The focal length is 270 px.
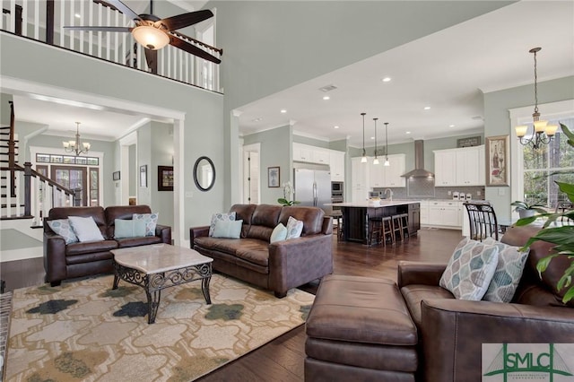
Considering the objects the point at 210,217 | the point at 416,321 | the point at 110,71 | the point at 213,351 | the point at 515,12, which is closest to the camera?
the point at 416,321

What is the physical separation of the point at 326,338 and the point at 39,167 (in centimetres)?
1010

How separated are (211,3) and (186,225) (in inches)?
207

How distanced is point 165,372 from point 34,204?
17.4 ft

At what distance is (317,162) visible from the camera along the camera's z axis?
26.7 ft

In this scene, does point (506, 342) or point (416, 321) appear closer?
point (506, 342)

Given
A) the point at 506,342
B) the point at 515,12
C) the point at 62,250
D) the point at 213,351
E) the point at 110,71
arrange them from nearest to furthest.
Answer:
the point at 506,342
the point at 213,351
the point at 515,12
the point at 62,250
the point at 110,71

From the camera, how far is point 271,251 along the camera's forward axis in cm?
296

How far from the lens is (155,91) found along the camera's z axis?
502cm

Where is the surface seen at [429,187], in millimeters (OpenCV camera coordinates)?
(4806, -106, 9023)

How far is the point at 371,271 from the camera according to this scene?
3.88 metres

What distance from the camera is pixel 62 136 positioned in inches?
321

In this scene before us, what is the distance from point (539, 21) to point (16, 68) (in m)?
6.47

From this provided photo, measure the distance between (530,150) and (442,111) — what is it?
1930mm

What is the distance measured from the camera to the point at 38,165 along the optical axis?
792 centimetres

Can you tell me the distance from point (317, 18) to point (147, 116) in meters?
3.47

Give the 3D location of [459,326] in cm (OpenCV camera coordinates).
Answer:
(82, 64, 126)

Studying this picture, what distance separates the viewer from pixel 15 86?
145 inches

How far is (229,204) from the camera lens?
5941 mm

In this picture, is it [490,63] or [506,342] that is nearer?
[506,342]

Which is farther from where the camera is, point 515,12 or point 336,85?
point 336,85

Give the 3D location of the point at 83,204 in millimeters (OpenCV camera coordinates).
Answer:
(-6553, 448, 8609)

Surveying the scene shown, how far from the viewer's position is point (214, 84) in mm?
6012
